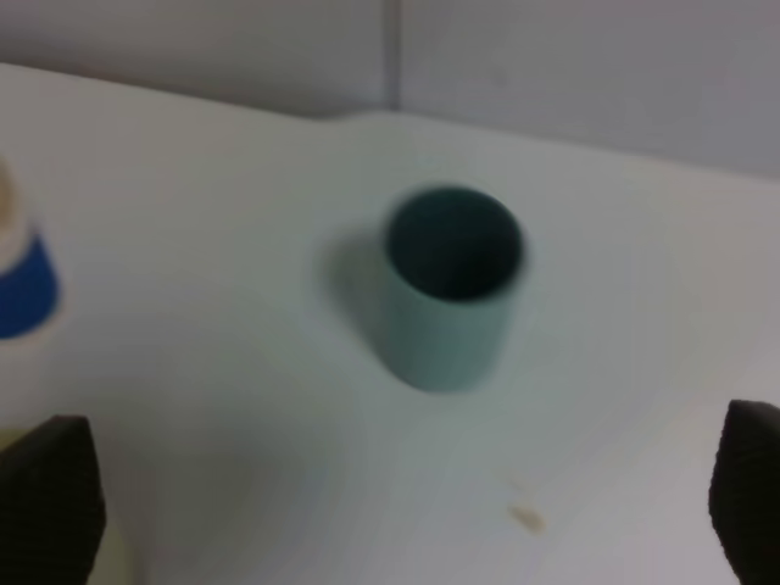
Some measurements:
remaining TCP advance to the teal cup at x=453, y=243? Roughly is fine.
26 centimetres

Is the teal cup at x=453, y=243 to your left, gripper-wise? Return a boolean.
false

